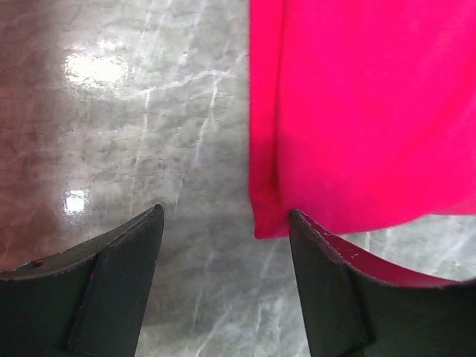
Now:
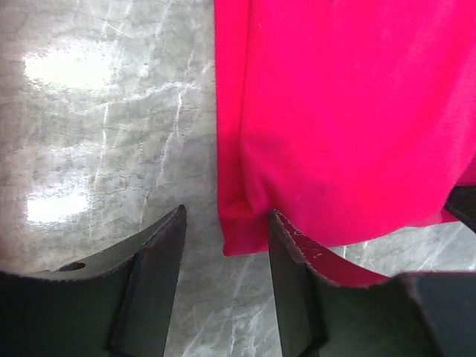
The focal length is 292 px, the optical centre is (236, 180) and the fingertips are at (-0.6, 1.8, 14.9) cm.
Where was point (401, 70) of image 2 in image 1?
[428, 61]
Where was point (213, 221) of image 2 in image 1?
[244, 204]
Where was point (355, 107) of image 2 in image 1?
[381, 97]
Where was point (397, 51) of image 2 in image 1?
[423, 42]
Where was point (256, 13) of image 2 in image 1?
[288, 5]
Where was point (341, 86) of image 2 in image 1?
[367, 76]
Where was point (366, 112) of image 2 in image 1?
[391, 102]
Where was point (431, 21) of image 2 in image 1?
[458, 13]
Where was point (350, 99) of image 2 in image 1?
[376, 88]
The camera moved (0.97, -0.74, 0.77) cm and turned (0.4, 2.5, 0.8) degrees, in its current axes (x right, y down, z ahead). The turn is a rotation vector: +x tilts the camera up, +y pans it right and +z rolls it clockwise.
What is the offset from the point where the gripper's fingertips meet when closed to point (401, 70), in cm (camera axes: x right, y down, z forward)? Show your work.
Same point in image 1: (428, 61)
Lens distortion: small
Corrected for the turn = (428, 61) rotated by (-0.4, -2.5, -0.8) degrees = (408, 64)
Shift in x = 408 - 401 = 7 px, too small to triangulate
Estimated depth: about 17.5 cm
Right of the camera: about 10.0 cm
Down from the camera: about -6.7 cm
From the fingertips = (right, down, depth) - fingertips = (10.0, -6.7, 17.5) - (-0.6, 1.8, 14.9) = (10.6, -8.5, 2.6) cm
Is that point where the fingertips would close? no
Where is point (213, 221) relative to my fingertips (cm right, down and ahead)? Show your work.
Same point in image 1: (244, 204)
Lens distortion: small
Corrected for the turn = (244, 204) rotated by (-0.4, -2.5, -0.8) degrees = (232, 206)
Shift in x = 232 - 213 = 19 px
Pixels from centre = 232 - 236 = -4 px
Depth = (focal length * move right - pixels from centre * move ahead) / shift = (292 * 0.97 - (-4) * 0.77) / 19 = (283.24 - (-3.08)) / 19 = 286.32 / 19 = 15.1 cm
Right of the camera = (x - centre x) * depth / focal length = (213 - 236) * 15.1 / 292 = -1.2 cm
Down from the camera = (y - centre y) * depth / focal length = (221 - 180) * 15.1 / 292 = 2.1 cm
From the fingertips = (right, down, depth) - fingertips = (-1.2, 2.1, 15.1) - (-0.6, 1.8, 14.9) = (-0.6, 0.3, 0.2) cm
Is that point where the fingertips would close? yes
